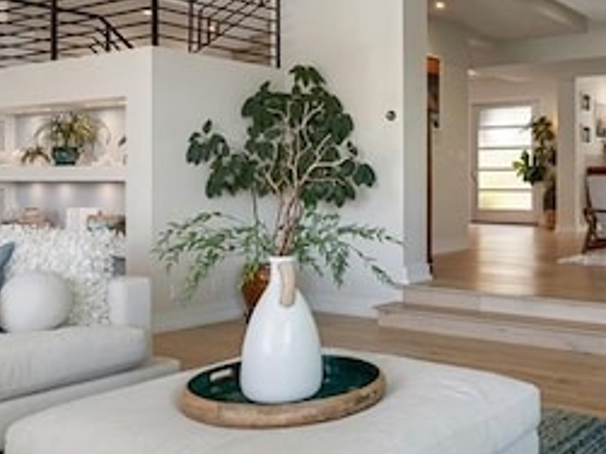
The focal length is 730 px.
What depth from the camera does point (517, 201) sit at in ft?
42.2

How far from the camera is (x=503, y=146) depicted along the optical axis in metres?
13.0

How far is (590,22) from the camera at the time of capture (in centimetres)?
788

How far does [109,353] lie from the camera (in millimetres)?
3351

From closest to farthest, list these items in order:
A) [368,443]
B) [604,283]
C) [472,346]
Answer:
[368,443], [472,346], [604,283]

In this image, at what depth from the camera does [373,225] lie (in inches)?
225

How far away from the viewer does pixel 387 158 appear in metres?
5.58

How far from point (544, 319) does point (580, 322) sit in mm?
257

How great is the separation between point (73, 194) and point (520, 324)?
3.85 m

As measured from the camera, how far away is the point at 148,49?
535 centimetres

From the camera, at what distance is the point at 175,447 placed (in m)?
1.95

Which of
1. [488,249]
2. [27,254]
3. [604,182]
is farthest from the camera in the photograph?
[488,249]

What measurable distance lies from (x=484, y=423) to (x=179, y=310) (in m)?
3.67

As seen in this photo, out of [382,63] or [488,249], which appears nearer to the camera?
[382,63]

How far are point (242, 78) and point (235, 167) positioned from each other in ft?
2.48

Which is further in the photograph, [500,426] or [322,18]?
[322,18]

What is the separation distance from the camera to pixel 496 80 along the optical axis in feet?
40.1

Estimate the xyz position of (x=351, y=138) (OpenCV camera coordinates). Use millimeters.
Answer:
(411, -698, 5813)

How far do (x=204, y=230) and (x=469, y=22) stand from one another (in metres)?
4.06

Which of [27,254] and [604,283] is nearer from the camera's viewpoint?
[27,254]

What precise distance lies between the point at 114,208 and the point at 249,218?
103 cm

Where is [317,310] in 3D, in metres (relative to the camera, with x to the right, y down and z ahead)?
(0.16, 0.67, 6.08)

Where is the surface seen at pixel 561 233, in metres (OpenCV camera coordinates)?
(3.84, 0.10, 10.36)
